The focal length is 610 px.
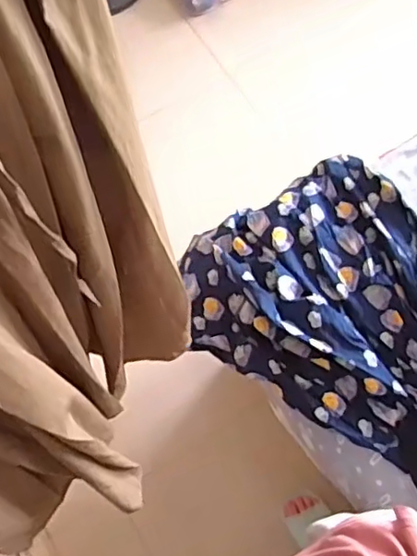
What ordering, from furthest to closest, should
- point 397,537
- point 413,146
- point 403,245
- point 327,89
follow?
point 327,89 > point 413,146 > point 403,245 > point 397,537

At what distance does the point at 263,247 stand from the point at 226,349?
0.579 ft

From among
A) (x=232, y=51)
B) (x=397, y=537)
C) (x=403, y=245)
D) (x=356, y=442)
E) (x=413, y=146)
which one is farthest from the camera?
(x=232, y=51)

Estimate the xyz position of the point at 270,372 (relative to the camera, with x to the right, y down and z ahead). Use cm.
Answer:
(9.4, 14.2, 88.7)

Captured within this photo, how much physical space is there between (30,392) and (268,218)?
58.7 cm

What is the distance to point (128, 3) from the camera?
1.90 m

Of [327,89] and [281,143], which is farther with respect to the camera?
[281,143]

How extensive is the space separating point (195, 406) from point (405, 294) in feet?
1.96

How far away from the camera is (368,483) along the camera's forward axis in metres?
0.86

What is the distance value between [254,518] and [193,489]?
5.83 inches

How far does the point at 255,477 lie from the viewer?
130.6 centimetres

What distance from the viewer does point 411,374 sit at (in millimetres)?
876

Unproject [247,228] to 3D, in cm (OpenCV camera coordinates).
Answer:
(6.8, -7.8, 102.3)

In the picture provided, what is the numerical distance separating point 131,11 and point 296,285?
132.4 centimetres

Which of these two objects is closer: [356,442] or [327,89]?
[356,442]

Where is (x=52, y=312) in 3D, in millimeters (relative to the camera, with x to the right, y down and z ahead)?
(-135, 33, 543)

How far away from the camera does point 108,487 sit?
745 millimetres

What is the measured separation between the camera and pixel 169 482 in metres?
1.31

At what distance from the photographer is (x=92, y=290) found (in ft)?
1.95

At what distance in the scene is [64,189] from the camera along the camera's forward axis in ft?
1.55

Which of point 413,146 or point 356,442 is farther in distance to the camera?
point 413,146

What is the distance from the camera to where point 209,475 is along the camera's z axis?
131.5 cm

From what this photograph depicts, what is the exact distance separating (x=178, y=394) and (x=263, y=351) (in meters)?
0.46
